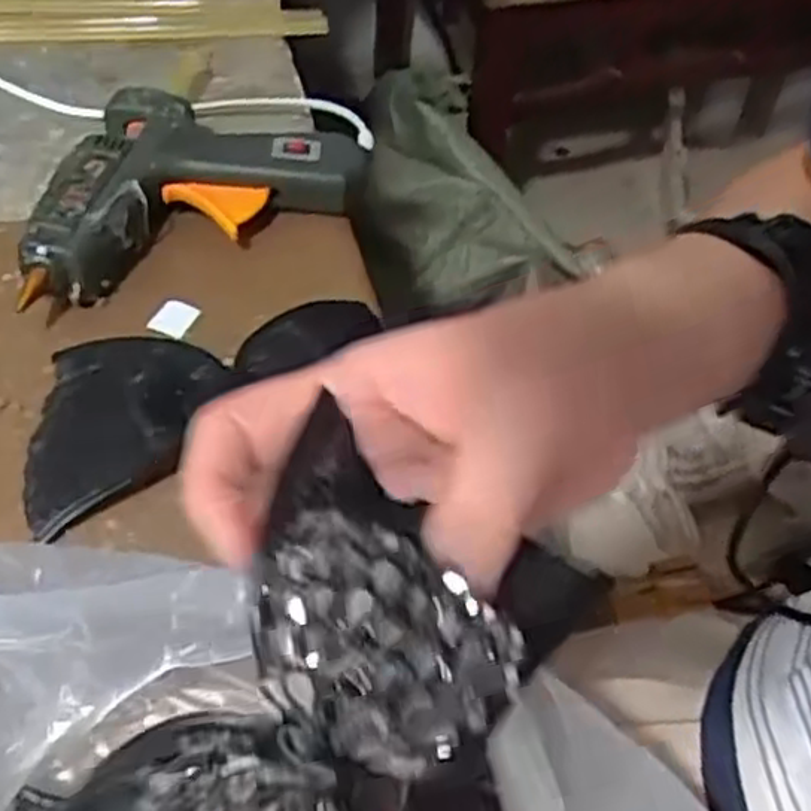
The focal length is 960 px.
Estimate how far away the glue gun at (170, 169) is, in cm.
54.8
